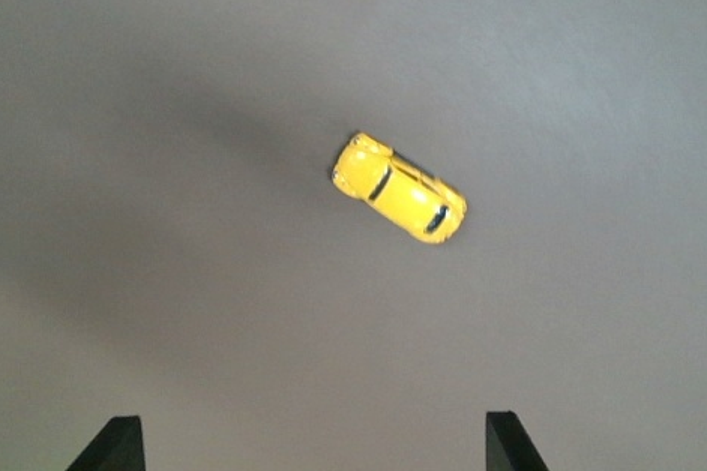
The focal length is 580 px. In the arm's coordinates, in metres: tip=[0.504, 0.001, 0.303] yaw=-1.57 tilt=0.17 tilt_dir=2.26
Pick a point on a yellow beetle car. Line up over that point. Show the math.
Yellow beetle car: at (370, 173)
Going straight down, the gripper lands at: (384, 207)
Offset right in the picture ≈ -0.011 m
Offset up in the picture ≈ 0.026 m
Picture right, in the arm's axes = (cos(yaw), sin(yaw)) = (cos(-1.57), sin(-1.57)) = (0.001, -1.000)
Picture up, in the arm's axes = (-sin(yaw), cos(yaw)) = (1.000, 0.001)
Move = offset right × picture right + offset up × picture up = -0.011 × (0.001, -1.000) + 0.026 × (1.000, 0.001) = (0.026, 0.011) m
Goal = tip + move = (0.504, 0.001) + (0.026, 0.011) = (0.530, 0.012) m
Distance to move = √(0.026² + 0.011²) = 0.028 m
Already lined up (within 0.02 m)? 0.028 ≥ 0.02, so no
